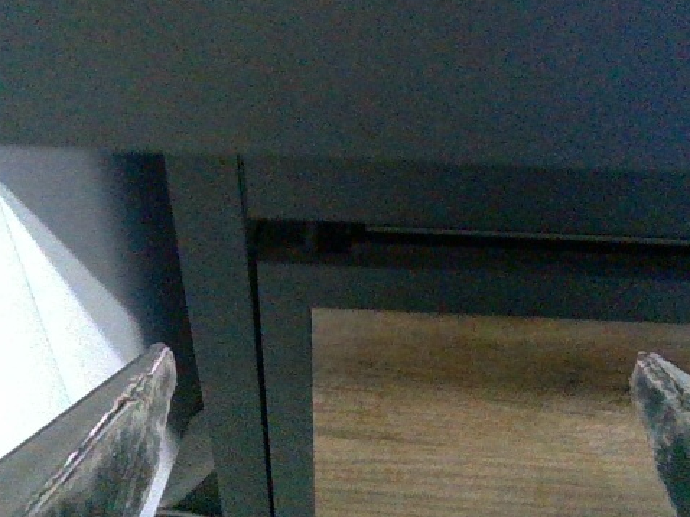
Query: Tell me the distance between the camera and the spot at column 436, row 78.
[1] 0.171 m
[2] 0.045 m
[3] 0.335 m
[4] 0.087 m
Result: 1
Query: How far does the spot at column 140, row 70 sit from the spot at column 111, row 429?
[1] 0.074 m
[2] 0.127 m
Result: 2
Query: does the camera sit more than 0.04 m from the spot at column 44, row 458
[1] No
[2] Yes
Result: 2
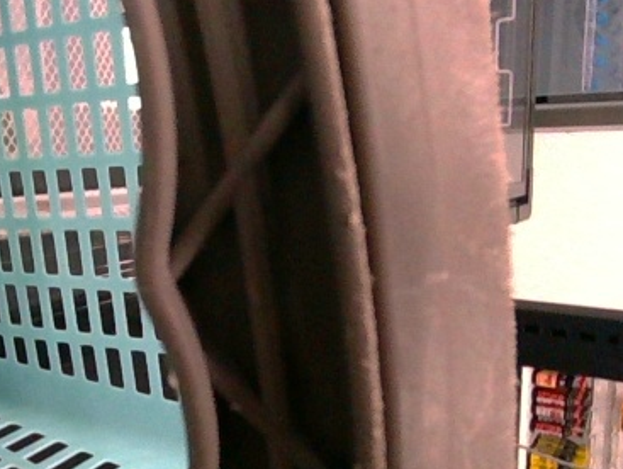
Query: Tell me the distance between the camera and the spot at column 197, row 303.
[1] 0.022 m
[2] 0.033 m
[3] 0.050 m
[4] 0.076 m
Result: 4
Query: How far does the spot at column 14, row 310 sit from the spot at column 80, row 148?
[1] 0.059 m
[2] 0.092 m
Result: 2
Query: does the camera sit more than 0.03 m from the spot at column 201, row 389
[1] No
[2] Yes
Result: 2
